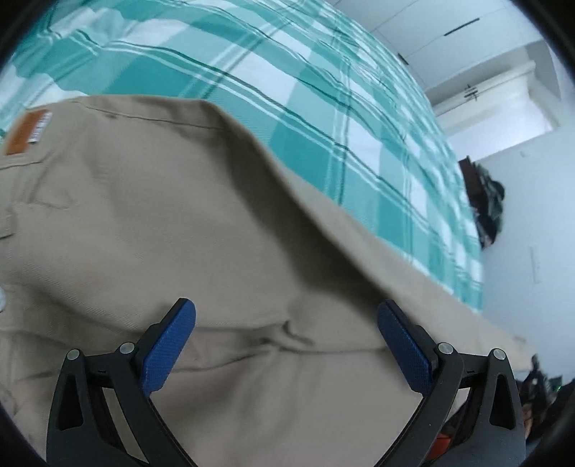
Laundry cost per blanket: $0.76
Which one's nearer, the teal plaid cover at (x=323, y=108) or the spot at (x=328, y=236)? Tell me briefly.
Should be the spot at (x=328, y=236).
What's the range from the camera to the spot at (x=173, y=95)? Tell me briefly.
6.0 inches, roughly.
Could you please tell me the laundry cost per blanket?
$0.76 per blanket
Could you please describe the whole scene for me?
A rumpled brownish-grey cloth lies over a teal and white plaid cover. Two dark blue fingers reach in from the bottom of the view, and pale fabric can be seen towards the upper right.
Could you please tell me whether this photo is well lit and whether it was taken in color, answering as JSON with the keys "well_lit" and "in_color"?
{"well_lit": true, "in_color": true}
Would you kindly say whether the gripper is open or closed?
It is open.
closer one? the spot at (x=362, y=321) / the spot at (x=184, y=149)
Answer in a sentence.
That would be the spot at (x=184, y=149).
